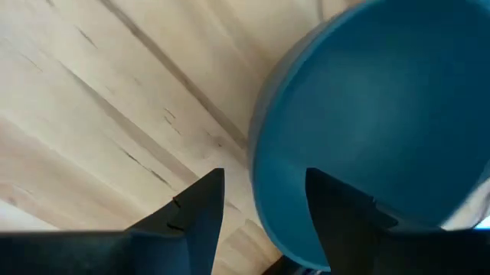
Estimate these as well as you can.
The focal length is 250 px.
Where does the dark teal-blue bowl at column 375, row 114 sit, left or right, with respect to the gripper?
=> right
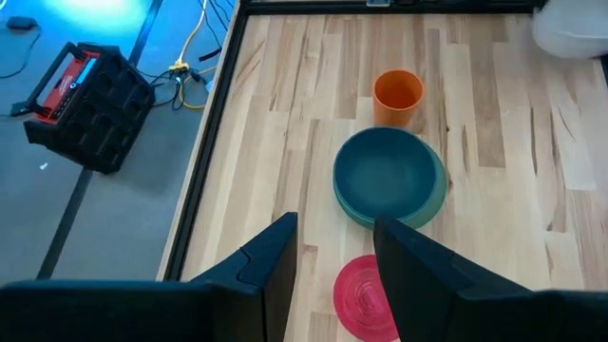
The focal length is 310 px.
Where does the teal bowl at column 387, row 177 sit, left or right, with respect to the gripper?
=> right
